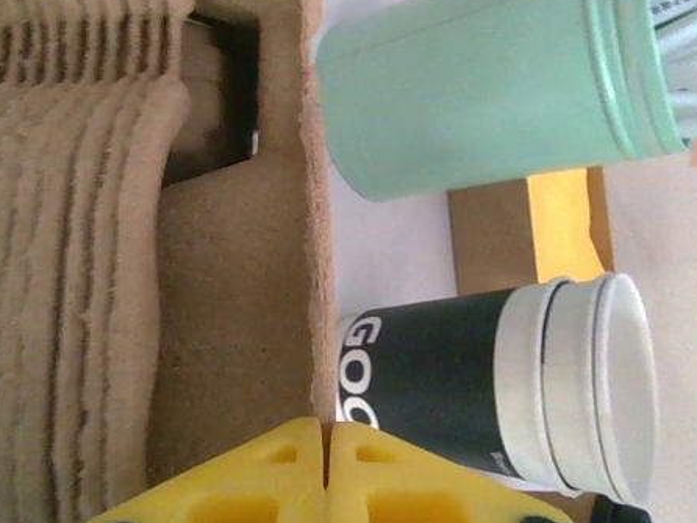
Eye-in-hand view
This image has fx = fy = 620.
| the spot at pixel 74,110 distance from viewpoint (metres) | 0.102 |
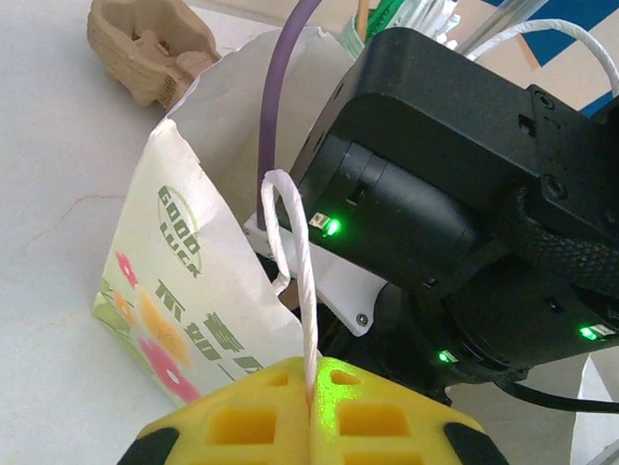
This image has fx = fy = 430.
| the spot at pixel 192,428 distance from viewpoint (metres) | 0.064 |
